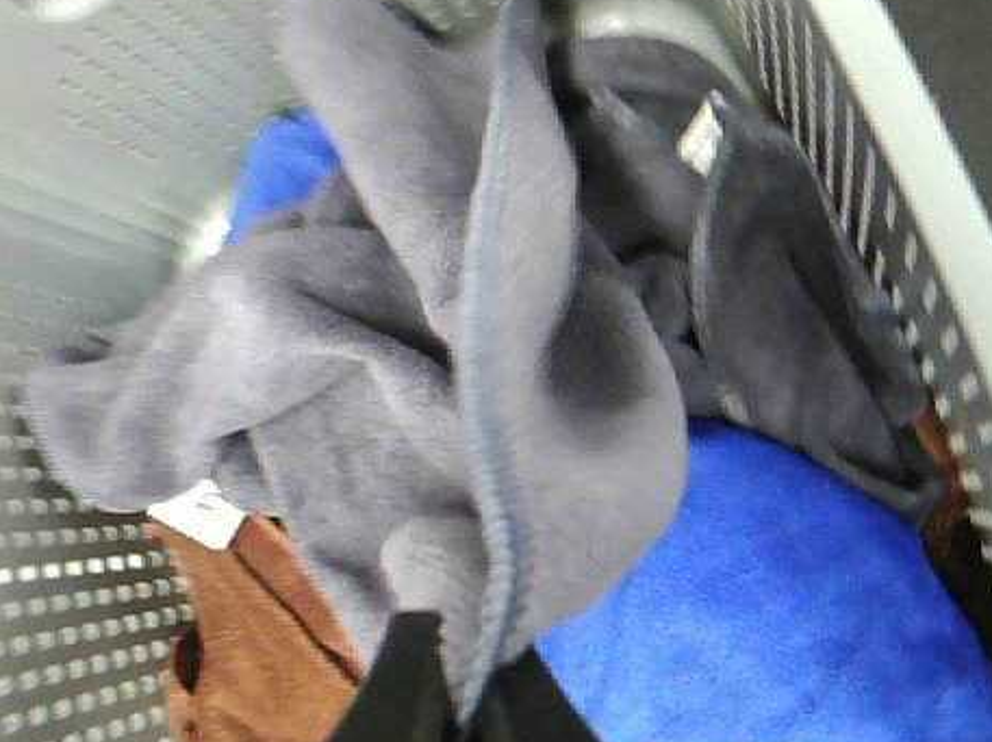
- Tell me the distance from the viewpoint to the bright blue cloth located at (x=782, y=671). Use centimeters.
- About 28.9 cm.
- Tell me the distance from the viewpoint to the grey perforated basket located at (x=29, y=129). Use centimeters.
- About 35.5 cm.
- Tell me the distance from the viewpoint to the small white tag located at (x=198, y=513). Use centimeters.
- About 33.7 cm.
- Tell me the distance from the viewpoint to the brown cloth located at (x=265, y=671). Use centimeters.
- About 34.6 cm.
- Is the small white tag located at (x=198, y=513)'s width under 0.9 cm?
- No.
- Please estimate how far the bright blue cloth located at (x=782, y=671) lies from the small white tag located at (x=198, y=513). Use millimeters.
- About 179 mm.
